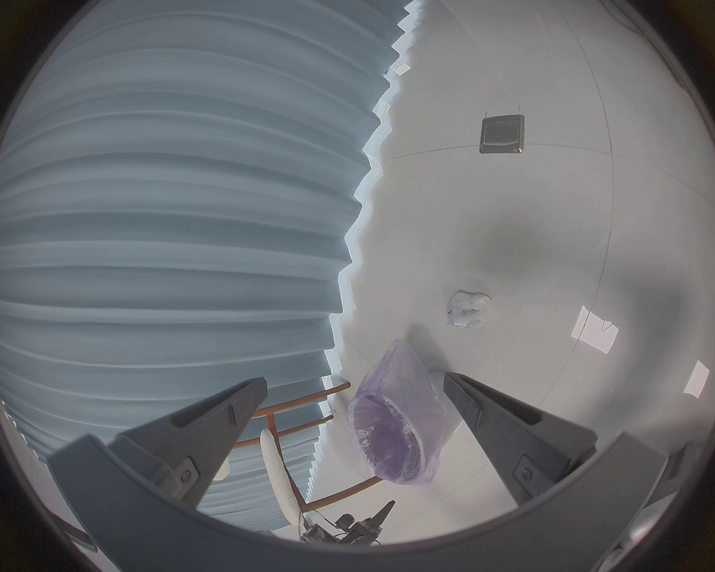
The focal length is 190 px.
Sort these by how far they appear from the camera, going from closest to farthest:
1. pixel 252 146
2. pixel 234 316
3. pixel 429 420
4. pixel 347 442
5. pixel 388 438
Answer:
pixel 429 420, pixel 388 438, pixel 252 146, pixel 234 316, pixel 347 442

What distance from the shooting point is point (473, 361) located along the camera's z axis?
16.57 inches

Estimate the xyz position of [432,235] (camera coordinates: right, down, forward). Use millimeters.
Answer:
(215, -143, 515)

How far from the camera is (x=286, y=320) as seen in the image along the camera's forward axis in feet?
2.628

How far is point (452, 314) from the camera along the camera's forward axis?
404 millimetres

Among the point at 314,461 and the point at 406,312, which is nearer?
the point at 406,312

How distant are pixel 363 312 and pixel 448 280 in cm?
39.0

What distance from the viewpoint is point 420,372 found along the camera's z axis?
37.4 cm

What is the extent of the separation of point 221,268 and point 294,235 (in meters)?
0.282

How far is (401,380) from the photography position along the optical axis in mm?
357

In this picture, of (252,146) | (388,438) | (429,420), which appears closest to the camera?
(429,420)

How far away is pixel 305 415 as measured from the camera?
3.187 ft

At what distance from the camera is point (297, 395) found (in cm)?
90.0

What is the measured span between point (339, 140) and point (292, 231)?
382 mm

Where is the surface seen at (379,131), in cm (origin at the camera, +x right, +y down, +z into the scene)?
(9.1, -62.6, 64.7)

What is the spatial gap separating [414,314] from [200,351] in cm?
75.9

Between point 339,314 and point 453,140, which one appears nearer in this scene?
point 453,140

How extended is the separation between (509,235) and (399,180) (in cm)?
40.4

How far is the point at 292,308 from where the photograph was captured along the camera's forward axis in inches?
27.96

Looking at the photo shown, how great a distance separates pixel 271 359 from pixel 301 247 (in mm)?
521

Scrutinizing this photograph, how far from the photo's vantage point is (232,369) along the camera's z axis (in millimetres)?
689

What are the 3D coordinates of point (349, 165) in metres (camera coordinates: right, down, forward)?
(-0.026, -0.441, 0.635)

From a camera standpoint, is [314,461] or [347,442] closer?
[347,442]
